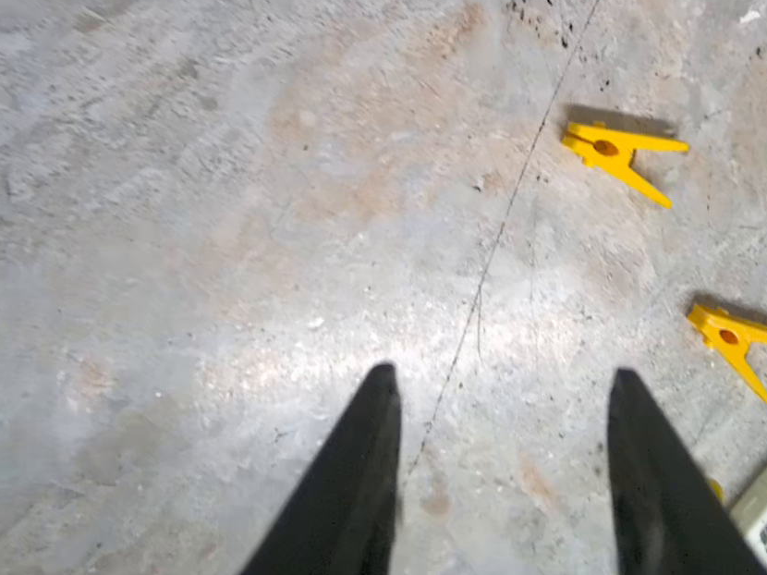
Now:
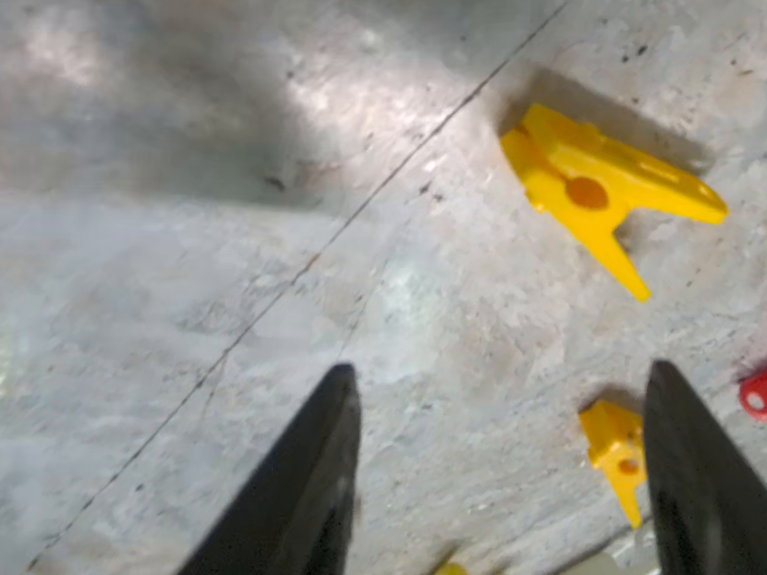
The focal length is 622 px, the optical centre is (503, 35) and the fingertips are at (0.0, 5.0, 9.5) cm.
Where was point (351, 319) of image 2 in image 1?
[529, 259]
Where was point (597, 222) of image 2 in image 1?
[622, 164]
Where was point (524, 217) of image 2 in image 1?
[591, 182]
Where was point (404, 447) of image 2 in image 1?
[587, 351]
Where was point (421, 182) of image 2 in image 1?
[536, 174]
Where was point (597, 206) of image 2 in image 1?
[613, 152]
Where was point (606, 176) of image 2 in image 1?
[611, 136]
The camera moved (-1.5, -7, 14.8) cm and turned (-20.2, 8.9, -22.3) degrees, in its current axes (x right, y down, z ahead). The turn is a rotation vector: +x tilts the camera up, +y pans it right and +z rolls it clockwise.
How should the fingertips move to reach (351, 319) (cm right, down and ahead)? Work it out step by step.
In image 1: (529, 259)
Lens distortion: small
Corrected for the turn = (529, 259) rotated by (20.2, -8.9, 22.3) degrees = (393, 12)
Disparity in y = 12 - 319 = -307 px
Pixels from centre = 12 - 35 = -23 px
Depth = (focal length × move down - pixels from centre × move ahead) / disparity = (622 × (-7) - (-23) × 14.8) / (-307) = (-4354 - (-340.4)) / (-307) = -4013.6 / (-307) = 13.1 cm
Right of the camera ≈ -3.2 cm
Down from the camera ≈ 5.6 cm
From the fingertips = (right, down, depth) - fingertips = (-3.2, 5.6, 13.1) - (0.0, 5.0, 9.5) = (-3.2, 0.6, 3.6) cm
Is that point where the fingertips would close? no
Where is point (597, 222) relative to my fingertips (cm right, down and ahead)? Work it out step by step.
In image 1: (622, 164)
Lens distortion: small
Corrected for the turn = (622, 164) rotated by (20.2, -8.9, 22.3) degrees = (510, -37)
Disparity in y = -37 - 222 = -259 px
Pixels from centre = -37 - 35 = -72 px
Depth = (focal length × move down - pixels from centre × move ahead) / disparity = (622 × (-7) - (-72) × 14.8) / (-259) = (-4354 - (-1065.6)) / (-259) = -3288.4 / (-259) = 12.7 cm
Right of the camera ≈ 1.9 cm
Down from the camera ≈ 3.6 cm
From the fingertips = (right, down, depth) - fingertips = (1.9, 3.6, 12.7) - (0.0, 5.0, 9.5) = (1.9, -1.4, 3.2) cm
Is that point where the fingertips would close? no
